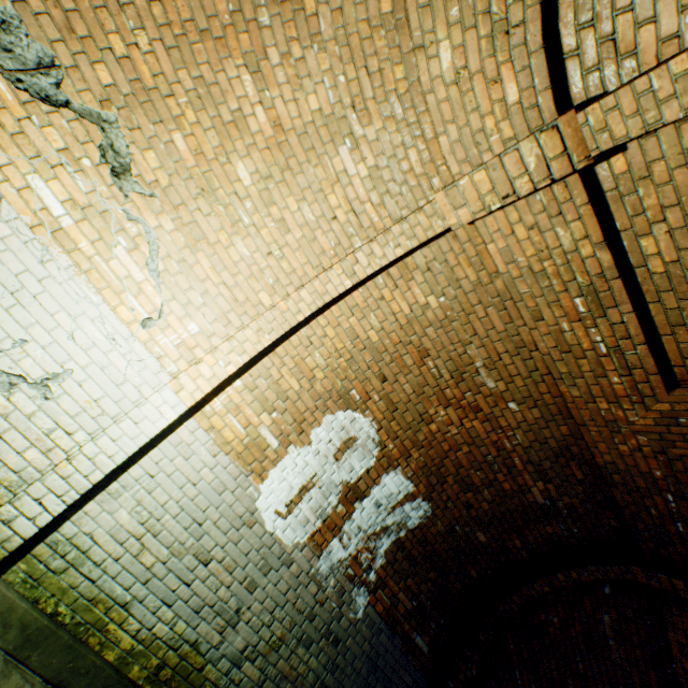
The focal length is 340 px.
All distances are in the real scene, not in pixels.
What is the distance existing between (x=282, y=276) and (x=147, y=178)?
4.62 ft

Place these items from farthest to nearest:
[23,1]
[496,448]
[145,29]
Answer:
[496,448], [145,29], [23,1]

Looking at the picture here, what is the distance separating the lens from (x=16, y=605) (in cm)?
232

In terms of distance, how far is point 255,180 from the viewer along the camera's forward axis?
325 cm

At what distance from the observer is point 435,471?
14.4 feet

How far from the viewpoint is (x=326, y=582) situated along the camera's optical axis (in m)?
3.74

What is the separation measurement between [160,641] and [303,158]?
4.35m

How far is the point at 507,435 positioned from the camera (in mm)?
4156

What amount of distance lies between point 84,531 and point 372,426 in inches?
110

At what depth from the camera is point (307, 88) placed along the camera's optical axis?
9.66 ft

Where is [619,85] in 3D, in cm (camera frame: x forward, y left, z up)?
(203, -163, 152)

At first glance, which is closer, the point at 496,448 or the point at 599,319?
the point at 599,319

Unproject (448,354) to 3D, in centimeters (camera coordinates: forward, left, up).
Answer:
(386, -118, -11)

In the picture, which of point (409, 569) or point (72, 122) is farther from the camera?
point (409, 569)

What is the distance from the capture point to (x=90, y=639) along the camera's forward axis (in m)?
2.59

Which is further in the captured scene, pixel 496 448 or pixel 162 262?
pixel 496 448

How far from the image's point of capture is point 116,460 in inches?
104

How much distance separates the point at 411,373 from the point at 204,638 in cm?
316

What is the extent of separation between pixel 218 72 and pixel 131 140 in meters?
0.92

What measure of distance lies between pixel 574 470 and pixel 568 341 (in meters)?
1.94

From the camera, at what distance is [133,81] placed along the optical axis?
272cm

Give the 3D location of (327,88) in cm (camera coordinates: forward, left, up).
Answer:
(293, 14, 217)

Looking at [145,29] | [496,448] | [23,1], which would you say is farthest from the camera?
[496,448]
